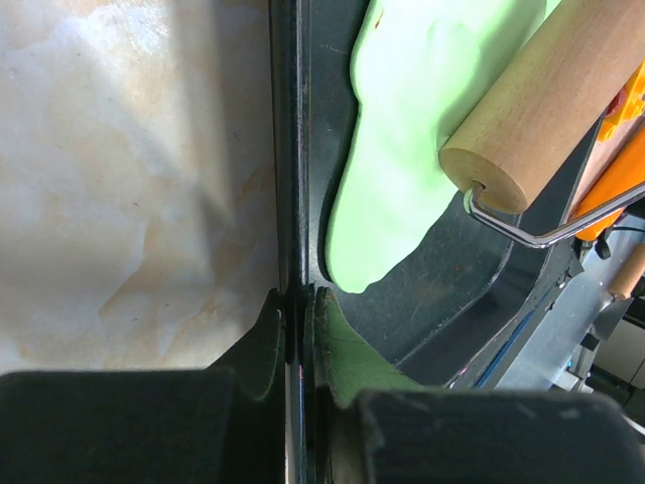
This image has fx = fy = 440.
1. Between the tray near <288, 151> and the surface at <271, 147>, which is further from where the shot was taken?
the surface at <271, 147>
